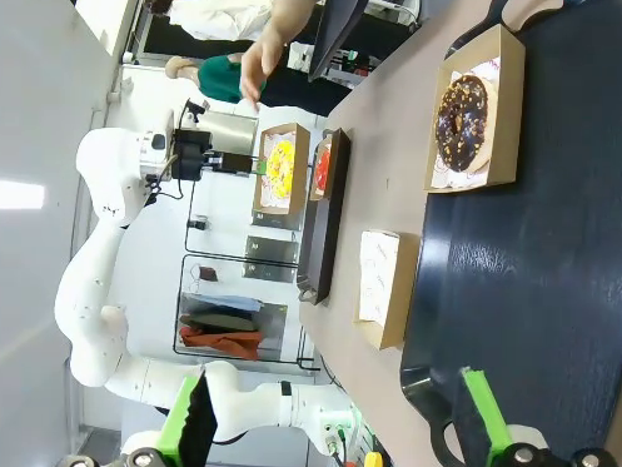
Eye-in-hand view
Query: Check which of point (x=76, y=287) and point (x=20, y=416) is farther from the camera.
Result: Point (x=20, y=416) sits farther back.
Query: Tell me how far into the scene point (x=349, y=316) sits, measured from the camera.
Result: Roughly 77.0 centimeters from the viewpoint.
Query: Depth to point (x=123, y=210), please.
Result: I'd say 73.5 centimeters.
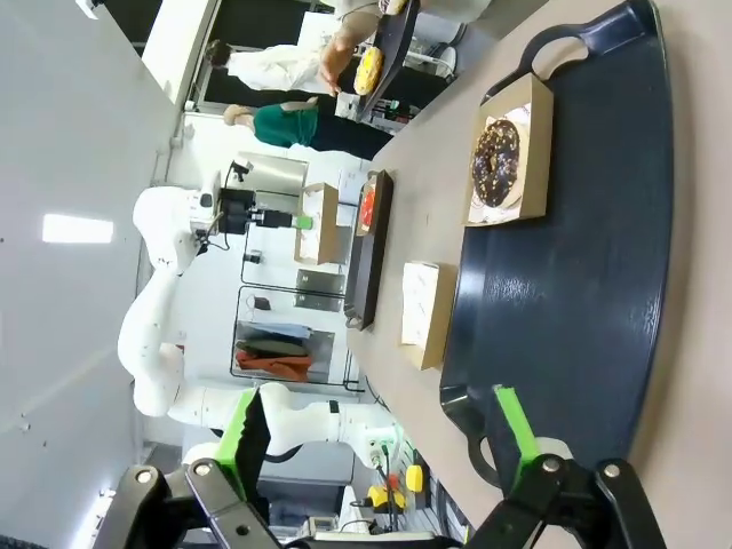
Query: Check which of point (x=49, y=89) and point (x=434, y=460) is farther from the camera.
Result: Point (x=49, y=89) sits farther back.
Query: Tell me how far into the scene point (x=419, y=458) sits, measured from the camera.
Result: Roughly 88.0 centimeters from the viewpoint.
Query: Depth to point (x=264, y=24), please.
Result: I'd say 355.3 centimeters.
